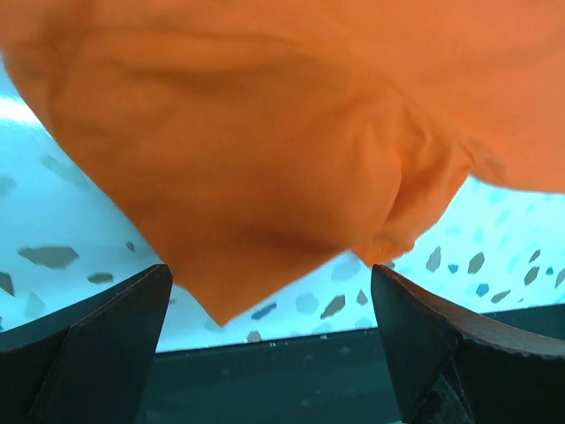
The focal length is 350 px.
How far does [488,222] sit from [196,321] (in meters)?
0.195

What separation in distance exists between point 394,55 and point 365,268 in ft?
0.388

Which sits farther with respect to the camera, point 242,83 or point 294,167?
point 294,167

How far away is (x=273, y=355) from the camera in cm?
21.6

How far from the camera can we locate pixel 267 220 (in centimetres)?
16.7

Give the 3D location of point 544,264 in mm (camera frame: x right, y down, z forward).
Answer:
(206, 40, 273)

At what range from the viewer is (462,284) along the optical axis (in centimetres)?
25.0

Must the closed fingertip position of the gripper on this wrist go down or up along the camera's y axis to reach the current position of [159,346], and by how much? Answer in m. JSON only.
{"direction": "down", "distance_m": 0.048}

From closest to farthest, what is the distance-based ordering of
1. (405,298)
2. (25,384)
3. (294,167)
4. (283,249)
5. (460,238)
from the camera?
(25,384) → (405,298) → (294,167) → (283,249) → (460,238)

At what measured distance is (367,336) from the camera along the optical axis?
0.238m

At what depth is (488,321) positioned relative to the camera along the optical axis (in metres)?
0.085

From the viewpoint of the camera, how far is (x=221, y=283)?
176 mm

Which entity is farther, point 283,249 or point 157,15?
point 283,249

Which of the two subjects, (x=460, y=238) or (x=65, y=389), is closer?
(x=65, y=389)

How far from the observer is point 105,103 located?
4.92 inches

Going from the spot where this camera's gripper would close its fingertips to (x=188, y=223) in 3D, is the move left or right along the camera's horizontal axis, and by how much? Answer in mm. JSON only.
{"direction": "left", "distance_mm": 37}

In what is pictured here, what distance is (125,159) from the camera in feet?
0.444

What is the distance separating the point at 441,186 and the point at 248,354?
0.148 meters

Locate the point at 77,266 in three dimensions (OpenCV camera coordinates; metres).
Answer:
(-0.094, 0.023, 0.151)

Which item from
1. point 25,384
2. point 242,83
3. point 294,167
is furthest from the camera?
point 294,167

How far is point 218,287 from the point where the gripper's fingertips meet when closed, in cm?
4.1

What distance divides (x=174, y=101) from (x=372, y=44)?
0.087 meters

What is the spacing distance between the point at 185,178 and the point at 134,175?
0.066ft

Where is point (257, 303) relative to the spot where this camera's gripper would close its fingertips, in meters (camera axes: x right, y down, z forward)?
(-0.009, 0.025, 0.043)

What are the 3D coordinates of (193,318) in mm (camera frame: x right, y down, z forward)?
(-51, 56, 185)

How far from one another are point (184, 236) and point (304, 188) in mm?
60

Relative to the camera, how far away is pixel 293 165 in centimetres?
15.8
